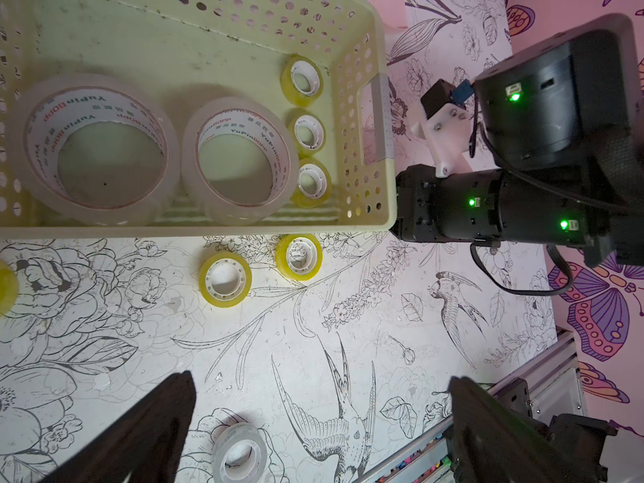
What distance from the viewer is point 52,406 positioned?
0.20m

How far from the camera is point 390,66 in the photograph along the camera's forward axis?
15.09 inches

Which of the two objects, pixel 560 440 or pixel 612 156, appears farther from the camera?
pixel 560 440

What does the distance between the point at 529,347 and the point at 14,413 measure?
665mm

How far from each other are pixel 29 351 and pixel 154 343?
0.08 metres

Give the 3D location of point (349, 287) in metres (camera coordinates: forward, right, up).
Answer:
(0.325, 0.033, -0.052)

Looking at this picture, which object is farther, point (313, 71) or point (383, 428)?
point (383, 428)

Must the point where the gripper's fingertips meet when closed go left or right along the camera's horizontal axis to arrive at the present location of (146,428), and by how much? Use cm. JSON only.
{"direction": "left", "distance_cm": 4.3}

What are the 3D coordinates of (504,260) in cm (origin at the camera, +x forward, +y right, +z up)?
(47.7, 32.2, -3.0)

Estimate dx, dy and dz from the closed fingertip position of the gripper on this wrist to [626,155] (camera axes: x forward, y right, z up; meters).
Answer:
(0.037, 0.151, 0.089)

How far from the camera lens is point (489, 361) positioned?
0.44 meters

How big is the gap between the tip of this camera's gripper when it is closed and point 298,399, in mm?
219

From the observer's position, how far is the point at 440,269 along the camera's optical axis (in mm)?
401

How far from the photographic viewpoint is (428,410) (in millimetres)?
369

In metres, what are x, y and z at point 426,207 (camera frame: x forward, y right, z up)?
(0.257, 0.099, 0.031)

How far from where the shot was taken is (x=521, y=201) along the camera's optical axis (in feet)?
0.63

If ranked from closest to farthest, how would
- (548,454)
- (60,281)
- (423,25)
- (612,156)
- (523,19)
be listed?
1. (548,454)
2. (612,156)
3. (60,281)
4. (423,25)
5. (523,19)

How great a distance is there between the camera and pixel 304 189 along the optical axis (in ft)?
0.99

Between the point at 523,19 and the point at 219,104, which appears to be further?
the point at 523,19

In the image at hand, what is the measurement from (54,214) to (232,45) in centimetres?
21.7

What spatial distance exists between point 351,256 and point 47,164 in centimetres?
27.8

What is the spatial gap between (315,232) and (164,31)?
227mm

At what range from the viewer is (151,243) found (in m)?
0.23

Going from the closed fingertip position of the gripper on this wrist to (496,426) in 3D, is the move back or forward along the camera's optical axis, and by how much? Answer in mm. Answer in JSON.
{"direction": "back", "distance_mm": 20}

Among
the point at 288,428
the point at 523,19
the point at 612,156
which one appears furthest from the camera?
the point at 523,19

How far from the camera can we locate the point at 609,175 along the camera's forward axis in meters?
0.14

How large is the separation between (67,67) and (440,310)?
1.549ft
